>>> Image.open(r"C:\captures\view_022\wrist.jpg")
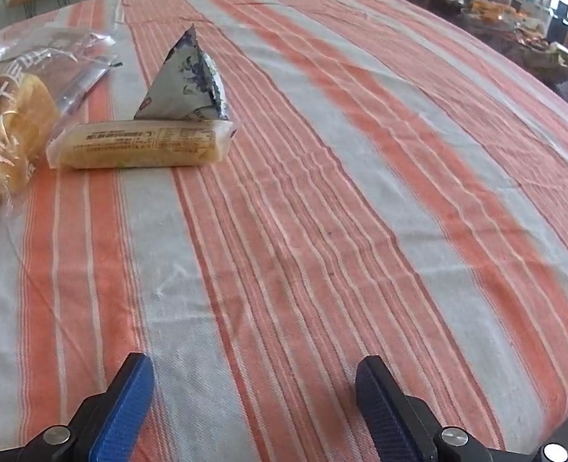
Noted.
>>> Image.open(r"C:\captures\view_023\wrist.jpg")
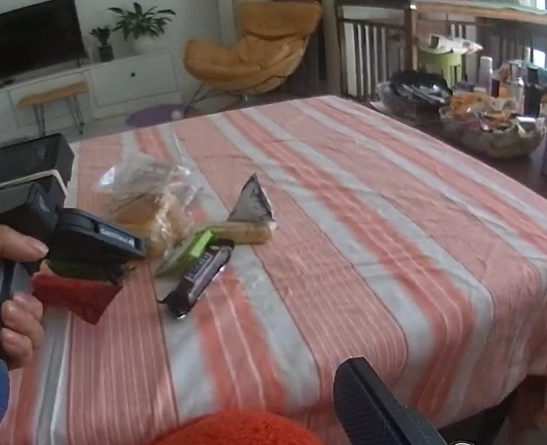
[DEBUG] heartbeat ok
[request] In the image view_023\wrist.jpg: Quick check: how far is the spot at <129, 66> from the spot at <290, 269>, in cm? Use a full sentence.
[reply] The distance separating the spot at <129, 66> and the spot at <290, 269> is roughly 279cm.
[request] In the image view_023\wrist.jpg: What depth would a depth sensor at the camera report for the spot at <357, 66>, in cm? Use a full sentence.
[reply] The distance from the camera to the spot at <357, 66> is 251cm.
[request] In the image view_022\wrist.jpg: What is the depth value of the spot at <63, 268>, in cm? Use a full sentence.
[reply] The estimated depth of the spot at <63, 268> from the camera is 14cm.
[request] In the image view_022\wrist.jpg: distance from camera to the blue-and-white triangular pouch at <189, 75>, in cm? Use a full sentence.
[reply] Looking through the camera, the blue-and-white triangular pouch at <189, 75> is about 18cm away.
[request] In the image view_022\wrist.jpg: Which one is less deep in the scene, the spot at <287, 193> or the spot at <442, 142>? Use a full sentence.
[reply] Of the spot at <287, 193> and the spot at <442, 142>, the lower depth value goes to the spot at <287, 193>.
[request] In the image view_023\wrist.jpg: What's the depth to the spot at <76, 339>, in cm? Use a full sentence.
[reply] The spot at <76, 339> is at a depth of 34cm.
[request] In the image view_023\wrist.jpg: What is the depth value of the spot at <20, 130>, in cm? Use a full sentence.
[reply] The estimated depth of the spot at <20, 130> from the camera is 262cm.
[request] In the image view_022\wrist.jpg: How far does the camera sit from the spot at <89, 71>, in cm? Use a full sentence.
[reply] The z-distance from the camera to the spot at <89, 71> is 23cm.
